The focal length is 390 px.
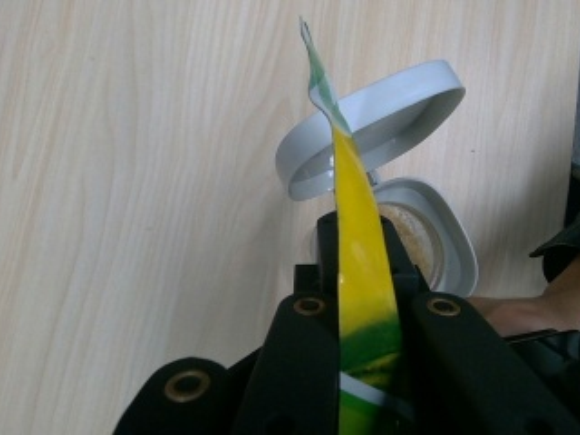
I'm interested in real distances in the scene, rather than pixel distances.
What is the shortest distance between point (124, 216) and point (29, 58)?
0.14 m

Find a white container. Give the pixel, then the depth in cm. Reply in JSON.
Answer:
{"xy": [441, 241], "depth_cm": 20.1}

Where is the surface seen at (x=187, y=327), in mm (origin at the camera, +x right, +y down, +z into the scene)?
(-73, 79, 289)

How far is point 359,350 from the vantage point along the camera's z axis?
0.07m

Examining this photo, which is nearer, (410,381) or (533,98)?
(410,381)

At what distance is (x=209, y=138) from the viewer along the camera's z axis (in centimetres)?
30.3

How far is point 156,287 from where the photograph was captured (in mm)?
292

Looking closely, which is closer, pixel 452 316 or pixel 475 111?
pixel 452 316

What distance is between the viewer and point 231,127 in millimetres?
304

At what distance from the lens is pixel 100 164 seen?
11.87 inches

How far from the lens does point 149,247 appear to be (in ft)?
0.97

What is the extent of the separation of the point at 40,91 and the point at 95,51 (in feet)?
0.16

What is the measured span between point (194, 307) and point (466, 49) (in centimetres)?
29.4

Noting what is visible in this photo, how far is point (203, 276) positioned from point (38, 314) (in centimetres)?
11.8

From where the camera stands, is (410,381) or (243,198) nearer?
(410,381)

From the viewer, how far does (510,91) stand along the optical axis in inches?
12.11

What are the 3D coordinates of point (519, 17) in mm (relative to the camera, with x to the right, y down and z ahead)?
(192, -167, 314)

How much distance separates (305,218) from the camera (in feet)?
0.97
